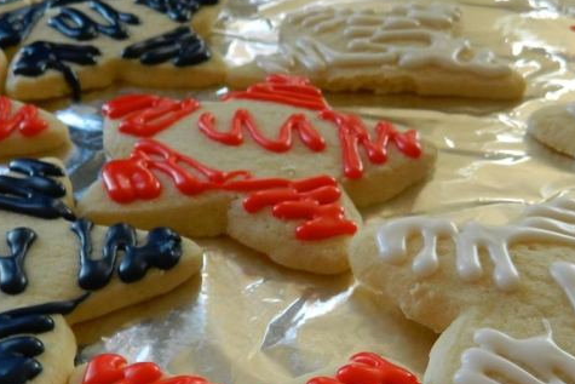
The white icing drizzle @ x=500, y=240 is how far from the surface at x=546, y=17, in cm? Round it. 16
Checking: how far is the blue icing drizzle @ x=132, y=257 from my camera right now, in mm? 262
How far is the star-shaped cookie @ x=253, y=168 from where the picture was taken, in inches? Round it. 11
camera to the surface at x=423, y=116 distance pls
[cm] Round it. 33
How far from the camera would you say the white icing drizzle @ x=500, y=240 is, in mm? 257
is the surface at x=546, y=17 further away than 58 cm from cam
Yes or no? No.
